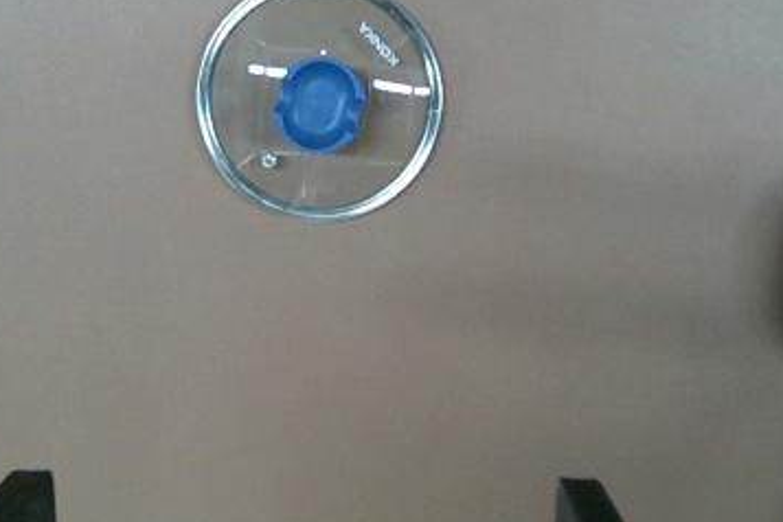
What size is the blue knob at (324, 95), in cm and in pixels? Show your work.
Actual span: about 6.2 cm
Endpoints: (306, 151), (336, 59)
Span in the image = sqrt((336 - 306)^2 + (151 - 59)^2) = 97 px
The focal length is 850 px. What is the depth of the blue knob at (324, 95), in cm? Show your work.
Depth = focal length * actual span / span in the image = 850 * 6.2 / 97 = 54.3 cm
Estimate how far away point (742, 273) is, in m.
0.64
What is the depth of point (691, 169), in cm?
62.0
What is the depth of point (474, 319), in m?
0.64
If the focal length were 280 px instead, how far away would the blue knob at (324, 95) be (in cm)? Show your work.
Depth = focal length * actual span / span in the image = 280 * 6.2 / 97 = 17.9 cm
